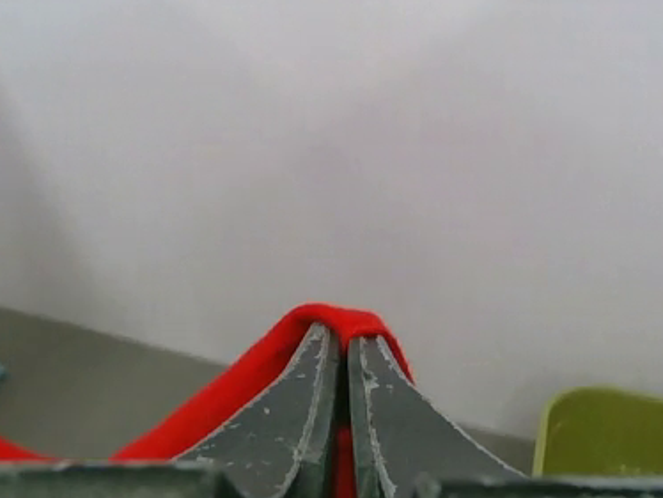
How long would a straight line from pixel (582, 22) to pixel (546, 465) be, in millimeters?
441
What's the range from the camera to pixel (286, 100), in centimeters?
78.7
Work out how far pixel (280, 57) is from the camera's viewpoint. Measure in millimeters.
764
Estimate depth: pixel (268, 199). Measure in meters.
0.859
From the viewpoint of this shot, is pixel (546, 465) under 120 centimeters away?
Yep.
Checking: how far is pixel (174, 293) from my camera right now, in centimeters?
98.5
